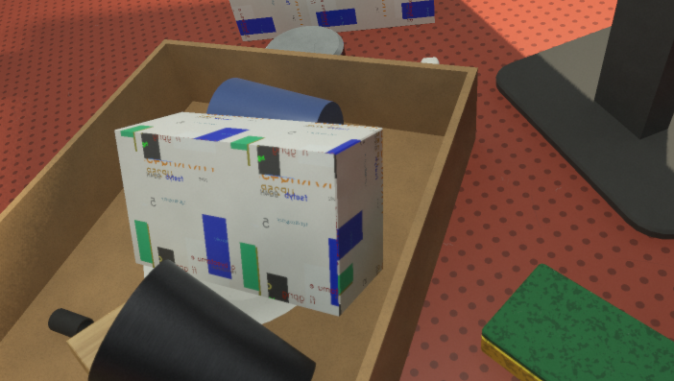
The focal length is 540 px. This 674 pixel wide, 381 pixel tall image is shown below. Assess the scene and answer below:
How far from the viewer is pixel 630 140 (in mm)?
429

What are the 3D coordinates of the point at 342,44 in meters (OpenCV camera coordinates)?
(0.005, -0.146, 0.542)

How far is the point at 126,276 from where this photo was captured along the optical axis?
1.413 feet

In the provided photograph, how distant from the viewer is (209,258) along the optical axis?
1.147ft

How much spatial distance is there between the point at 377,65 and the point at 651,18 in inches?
7.64

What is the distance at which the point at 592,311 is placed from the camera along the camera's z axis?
1.073 feet

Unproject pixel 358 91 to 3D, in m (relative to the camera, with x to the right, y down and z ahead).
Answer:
(0.019, -0.086, 0.472)

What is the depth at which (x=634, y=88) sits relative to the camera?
413 millimetres

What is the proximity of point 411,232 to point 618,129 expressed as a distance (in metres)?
0.23

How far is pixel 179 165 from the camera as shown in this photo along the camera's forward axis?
1.105 ft

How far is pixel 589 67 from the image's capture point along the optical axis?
19.37 inches

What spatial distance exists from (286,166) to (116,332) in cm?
11.9

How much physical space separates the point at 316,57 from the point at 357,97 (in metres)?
0.05

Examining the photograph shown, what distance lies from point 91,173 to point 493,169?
0.34m

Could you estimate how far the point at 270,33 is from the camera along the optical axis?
623 mm

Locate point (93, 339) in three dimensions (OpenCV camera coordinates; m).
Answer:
(-0.150, 0.092, 0.334)

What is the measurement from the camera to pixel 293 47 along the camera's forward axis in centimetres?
54.7
